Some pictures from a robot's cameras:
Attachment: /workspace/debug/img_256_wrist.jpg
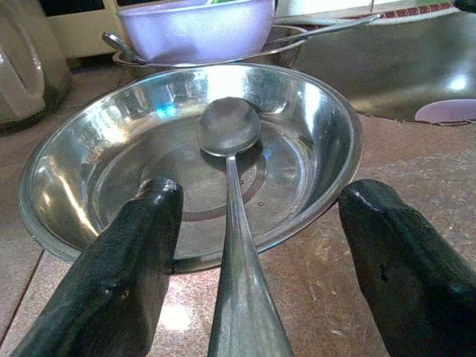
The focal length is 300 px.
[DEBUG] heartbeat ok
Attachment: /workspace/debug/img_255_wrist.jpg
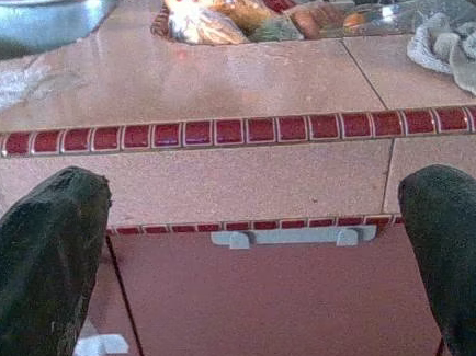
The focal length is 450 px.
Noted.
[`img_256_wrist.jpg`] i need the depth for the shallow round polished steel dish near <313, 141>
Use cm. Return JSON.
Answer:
{"estimate_cm": 17}
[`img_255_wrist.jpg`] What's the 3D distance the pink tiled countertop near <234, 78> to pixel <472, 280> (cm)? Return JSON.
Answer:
{"estimate_cm": 27}
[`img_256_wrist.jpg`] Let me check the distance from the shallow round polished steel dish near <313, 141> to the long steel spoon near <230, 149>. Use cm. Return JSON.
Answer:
{"estimate_cm": 5}
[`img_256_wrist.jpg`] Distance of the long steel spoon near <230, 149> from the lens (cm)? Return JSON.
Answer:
{"estimate_cm": 17}
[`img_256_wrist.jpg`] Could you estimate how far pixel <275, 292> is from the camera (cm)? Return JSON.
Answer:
{"estimate_cm": 12}
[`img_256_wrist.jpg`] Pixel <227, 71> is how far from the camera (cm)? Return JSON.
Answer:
{"estimate_cm": 21}
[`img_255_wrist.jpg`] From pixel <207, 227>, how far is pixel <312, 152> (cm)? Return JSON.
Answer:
{"estimate_cm": 9}
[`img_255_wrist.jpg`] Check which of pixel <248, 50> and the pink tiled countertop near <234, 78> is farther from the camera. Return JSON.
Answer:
{"estimate": "pixel <248, 50>"}
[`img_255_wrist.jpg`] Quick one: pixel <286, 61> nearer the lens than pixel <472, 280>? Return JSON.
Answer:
{"estimate": false}
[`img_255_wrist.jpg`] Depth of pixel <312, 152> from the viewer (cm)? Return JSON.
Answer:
{"estimate_cm": 27}
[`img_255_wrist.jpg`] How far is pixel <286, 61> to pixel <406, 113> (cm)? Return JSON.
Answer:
{"estimate_cm": 12}
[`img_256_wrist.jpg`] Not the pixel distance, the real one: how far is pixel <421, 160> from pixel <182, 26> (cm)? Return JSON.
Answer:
{"estimate_cm": 18}
